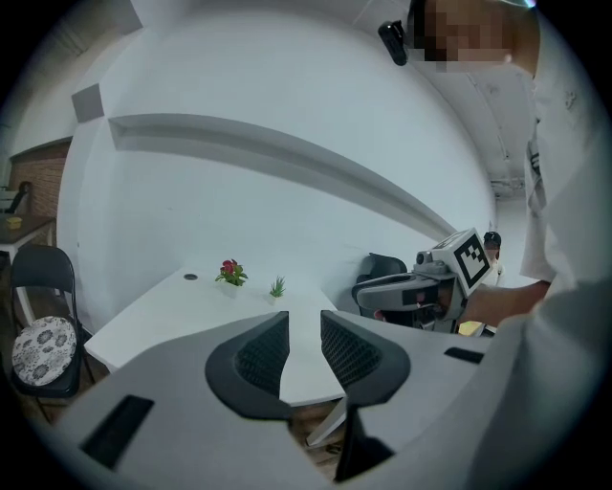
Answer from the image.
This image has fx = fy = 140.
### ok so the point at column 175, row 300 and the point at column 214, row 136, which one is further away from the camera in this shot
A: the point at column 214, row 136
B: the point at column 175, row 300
A: the point at column 214, row 136

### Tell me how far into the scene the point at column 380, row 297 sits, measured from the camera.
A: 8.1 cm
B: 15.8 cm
B: 15.8 cm

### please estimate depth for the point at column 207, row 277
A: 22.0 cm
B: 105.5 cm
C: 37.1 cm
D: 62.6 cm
D: 62.6 cm

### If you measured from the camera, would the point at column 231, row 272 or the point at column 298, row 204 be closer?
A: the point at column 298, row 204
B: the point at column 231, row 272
B: the point at column 231, row 272

